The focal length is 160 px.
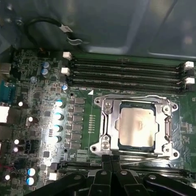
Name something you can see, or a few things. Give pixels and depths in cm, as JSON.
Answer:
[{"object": "cpu cover", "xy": [166, 123], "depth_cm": 18.6}]

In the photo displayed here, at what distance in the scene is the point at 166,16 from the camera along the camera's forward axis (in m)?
0.14

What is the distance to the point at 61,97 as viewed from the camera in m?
0.20

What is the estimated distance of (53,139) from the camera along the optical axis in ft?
0.59

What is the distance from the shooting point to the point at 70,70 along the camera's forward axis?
0.19 m

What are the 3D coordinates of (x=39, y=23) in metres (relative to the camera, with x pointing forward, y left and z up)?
(0.163, 0.059, 0.075)

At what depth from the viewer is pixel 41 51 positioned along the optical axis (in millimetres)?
208

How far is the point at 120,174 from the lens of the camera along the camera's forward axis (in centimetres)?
11.2

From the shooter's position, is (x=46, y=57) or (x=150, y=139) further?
(x=46, y=57)

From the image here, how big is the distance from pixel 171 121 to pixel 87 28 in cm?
14.0

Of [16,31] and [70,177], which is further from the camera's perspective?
[16,31]

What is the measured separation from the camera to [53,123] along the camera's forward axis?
19.0 cm

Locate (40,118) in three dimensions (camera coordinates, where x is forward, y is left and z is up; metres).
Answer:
(0.191, 0.068, -0.025)

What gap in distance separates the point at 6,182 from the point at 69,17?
0.608 ft

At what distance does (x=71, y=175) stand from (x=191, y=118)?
158 millimetres

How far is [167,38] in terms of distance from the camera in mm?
172

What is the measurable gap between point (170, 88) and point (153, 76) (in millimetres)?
25

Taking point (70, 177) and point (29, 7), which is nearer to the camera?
point (70, 177)
